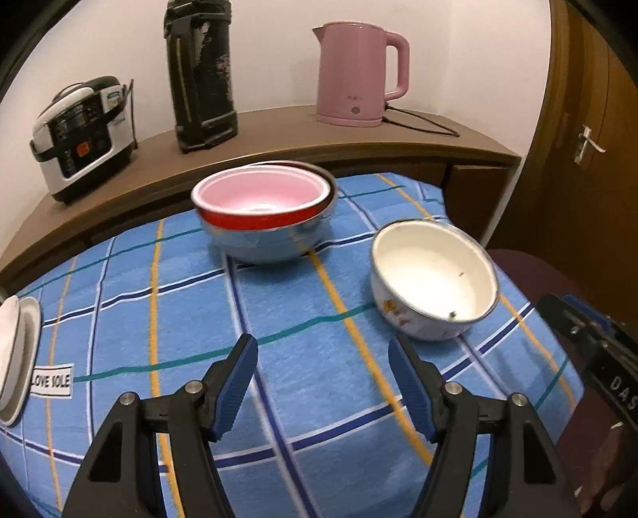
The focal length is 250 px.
[INFO] the white enamel bowl at [432, 279] to the spot at pixel [149, 96] dist: 29.2 in.
[INFO] the wooden sideboard at [279, 131] ↔ the pink kettle at [359, 71] distance: 7.7 in.
[INFO] more distant: the steel bowl at [272, 244] or the wooden sideboard at [279, 131]: The wooden sideboard.
[INFO] the pink kettle at [359, 71] distance from viewpoint: 13.3 in.
